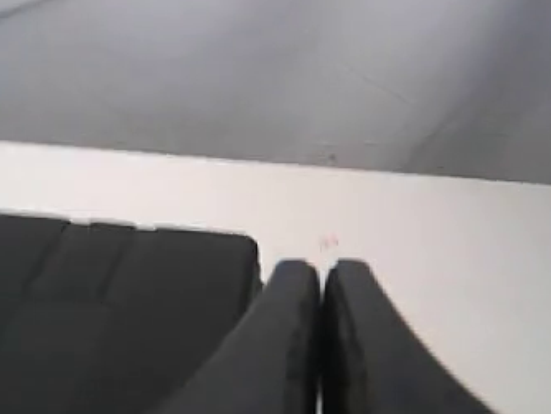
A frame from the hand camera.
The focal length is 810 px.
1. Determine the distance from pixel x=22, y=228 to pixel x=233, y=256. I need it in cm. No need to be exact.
Around 12 cm.
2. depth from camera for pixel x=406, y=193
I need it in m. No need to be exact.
Looks like 0.69 m.
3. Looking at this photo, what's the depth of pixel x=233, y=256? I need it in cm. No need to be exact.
It's roughly 46 cm from the lens.
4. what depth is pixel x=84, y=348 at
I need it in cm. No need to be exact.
Looks like 39 cm.
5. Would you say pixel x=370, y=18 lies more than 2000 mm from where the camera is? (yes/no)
No.
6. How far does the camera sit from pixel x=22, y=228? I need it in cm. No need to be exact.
48 cm or so.
